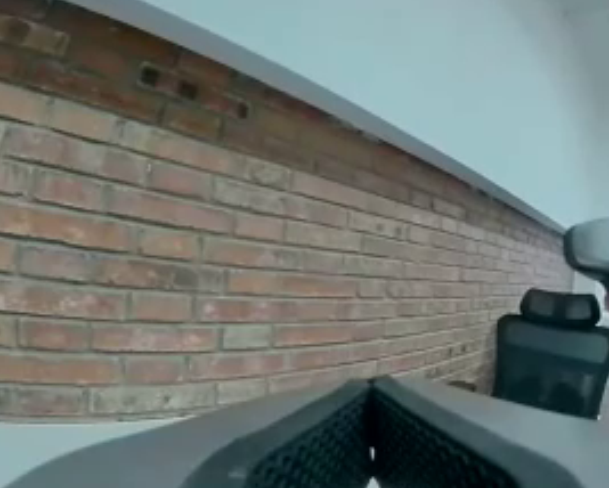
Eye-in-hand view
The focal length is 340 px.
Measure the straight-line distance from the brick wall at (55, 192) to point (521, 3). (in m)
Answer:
1.94
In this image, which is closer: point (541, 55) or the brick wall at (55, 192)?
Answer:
brick wall at (55, 192)
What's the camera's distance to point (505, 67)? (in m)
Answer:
1.09
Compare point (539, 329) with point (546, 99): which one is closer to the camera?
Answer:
point (539, 329)
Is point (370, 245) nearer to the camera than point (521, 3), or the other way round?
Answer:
point (370, 245)
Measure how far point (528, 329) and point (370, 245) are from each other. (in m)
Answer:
0.93
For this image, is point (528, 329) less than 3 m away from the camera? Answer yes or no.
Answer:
Yes
